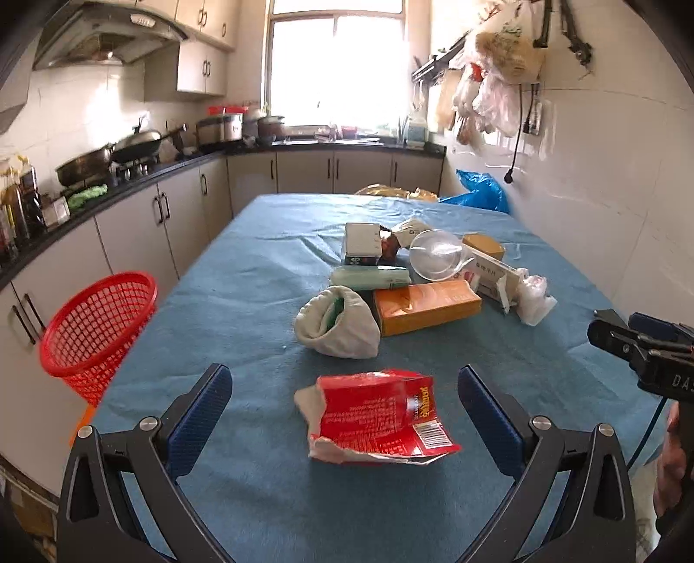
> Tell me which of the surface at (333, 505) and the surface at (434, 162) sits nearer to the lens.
surface at (333, 505)
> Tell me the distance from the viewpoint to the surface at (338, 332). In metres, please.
0.188
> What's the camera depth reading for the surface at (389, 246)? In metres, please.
0.350
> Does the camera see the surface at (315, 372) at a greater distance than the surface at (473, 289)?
No
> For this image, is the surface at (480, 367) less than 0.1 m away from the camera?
No
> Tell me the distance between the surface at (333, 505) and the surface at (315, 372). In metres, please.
0.105
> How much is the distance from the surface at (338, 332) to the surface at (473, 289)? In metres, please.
0.182
